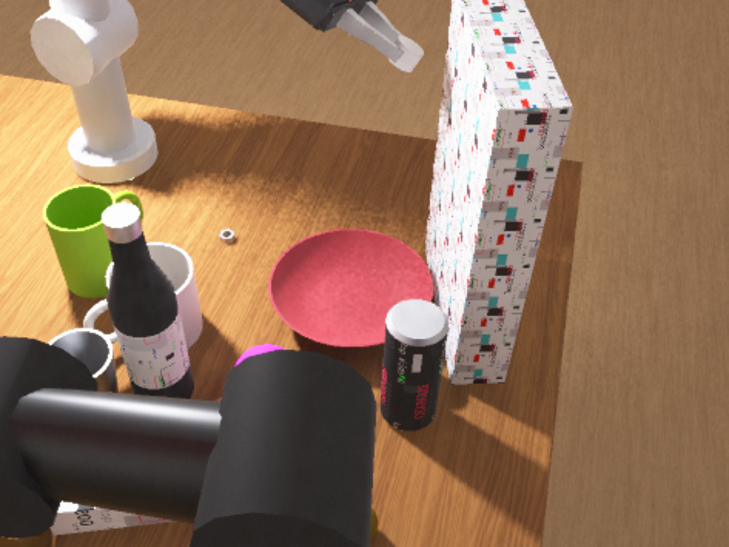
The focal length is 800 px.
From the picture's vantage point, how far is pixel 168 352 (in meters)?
0.711

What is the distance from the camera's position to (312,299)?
0.873 meters

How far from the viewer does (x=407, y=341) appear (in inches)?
26.33

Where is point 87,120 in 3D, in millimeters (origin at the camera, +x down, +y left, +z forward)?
(-191, 347, 972)

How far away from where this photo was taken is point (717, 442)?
175.8 centimetres

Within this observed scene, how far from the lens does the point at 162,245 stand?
2.667ft

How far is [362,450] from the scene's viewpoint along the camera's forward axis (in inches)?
11.38

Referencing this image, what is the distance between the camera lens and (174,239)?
941 millimetres

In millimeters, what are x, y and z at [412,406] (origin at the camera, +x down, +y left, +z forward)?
(120, -43, 728)

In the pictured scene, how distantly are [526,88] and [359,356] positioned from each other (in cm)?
34.1

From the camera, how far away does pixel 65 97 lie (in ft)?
3.783

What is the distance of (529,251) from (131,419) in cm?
44.2

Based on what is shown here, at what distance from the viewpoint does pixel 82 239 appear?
31.84 inches

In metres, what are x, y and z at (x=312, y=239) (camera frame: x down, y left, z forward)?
(-0.038, 0.060, 0.899)
